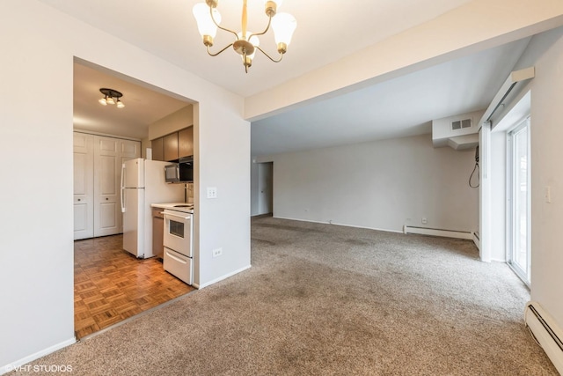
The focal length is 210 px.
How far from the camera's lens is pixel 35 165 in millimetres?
1400

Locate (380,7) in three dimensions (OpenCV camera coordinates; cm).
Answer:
(68, -123, 145)

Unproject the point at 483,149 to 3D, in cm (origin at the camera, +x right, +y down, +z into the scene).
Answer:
(306, -59, 322)

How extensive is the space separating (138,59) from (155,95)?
101 centimetres

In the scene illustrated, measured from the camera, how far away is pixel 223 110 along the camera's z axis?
2637 millimetres

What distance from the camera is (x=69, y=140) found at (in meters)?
1.54

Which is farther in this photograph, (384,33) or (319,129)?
(319,129)

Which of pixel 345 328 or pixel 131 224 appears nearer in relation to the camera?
pixel 345 328

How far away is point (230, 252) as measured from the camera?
2.73 m

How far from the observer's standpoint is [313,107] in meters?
3.34

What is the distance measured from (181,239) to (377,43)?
2.87 meters

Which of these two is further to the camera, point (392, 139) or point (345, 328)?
point (392, 139)

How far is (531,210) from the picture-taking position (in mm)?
1780

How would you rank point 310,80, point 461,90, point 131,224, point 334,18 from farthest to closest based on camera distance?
1. point 131,224
2. point 461,90
3. point 310,80
4. point 334,18

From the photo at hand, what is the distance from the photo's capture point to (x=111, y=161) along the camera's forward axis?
4984 mm

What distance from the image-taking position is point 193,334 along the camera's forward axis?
65.2 inches

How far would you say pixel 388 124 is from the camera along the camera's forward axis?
4.22 m

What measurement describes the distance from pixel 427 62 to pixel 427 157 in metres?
4.04

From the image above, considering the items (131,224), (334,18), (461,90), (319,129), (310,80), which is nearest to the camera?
(334,18)

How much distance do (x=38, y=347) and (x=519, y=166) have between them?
5.28m

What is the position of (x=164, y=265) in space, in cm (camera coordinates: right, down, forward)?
(-161, 106, 291)

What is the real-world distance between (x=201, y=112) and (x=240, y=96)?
671 millimetres

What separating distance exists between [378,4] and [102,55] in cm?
210
